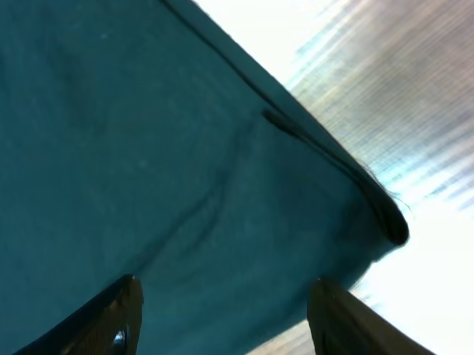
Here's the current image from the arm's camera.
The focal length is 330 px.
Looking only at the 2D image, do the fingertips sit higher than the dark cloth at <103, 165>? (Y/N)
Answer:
N.
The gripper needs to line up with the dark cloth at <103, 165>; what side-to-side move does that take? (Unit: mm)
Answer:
96 mm left or so.
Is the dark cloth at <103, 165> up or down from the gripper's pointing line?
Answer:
Move the gripper down.
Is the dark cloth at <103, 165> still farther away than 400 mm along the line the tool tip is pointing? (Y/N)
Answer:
N.
